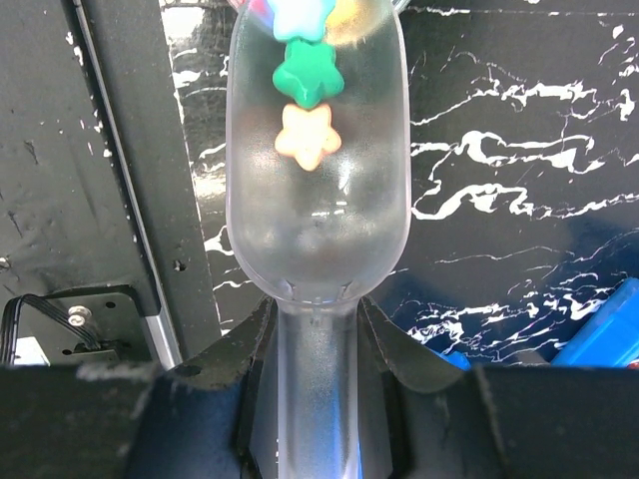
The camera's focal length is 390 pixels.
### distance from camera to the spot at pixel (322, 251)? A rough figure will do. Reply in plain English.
13 centimeters from the camera.

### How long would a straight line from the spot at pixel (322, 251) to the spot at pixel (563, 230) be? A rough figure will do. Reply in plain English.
Best guess: 27 centimeters.

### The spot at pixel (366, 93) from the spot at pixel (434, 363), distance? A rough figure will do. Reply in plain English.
It comes to 9 centimeters.

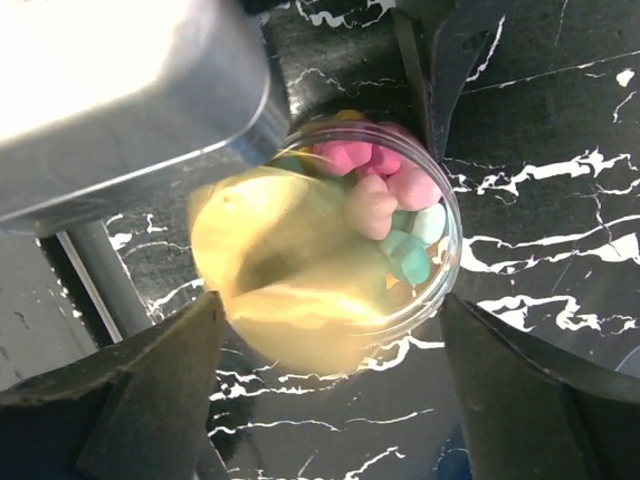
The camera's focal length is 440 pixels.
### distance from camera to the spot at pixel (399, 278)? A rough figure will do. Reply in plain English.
16 centimeters from the camera.

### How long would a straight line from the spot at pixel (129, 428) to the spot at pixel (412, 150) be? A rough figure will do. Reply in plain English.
Best guess: 13 centimeters.

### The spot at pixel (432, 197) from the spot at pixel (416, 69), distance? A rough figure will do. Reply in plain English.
It comes to 5 centimeters.

